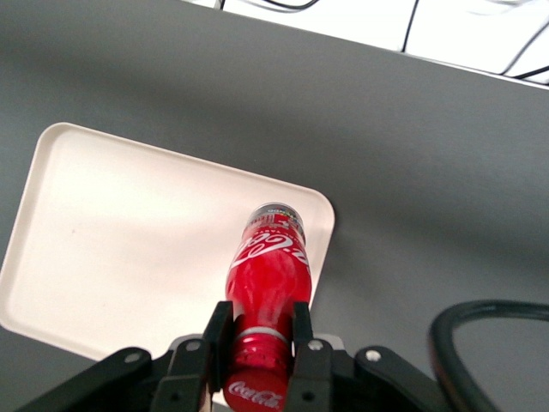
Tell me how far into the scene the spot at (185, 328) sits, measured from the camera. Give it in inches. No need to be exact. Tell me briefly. Somewhere near 15 inches.
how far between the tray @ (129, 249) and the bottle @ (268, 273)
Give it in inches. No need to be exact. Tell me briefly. Just about 12 inches.
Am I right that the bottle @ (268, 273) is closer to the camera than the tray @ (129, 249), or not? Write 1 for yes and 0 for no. 1
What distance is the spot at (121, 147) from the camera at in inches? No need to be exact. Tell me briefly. The spot at (121, 147) sits about 16 inches away.
